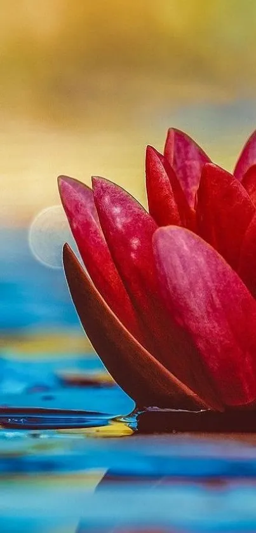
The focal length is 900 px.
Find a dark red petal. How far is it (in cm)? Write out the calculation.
Location: (144, 281)
Opposite edges: (98, 178), (203, 399)
Apparent span = √((203 − 98)² + (399 − 178)²) = 245 px
Actual span ≈ 5.0 cm
Depth = focal length × actual span ÷ apparent span = 900 × 5.0 ÷ 245 = 18.4 cm
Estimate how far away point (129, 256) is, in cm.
18.3
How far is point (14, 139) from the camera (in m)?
0.234
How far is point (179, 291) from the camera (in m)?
0.177
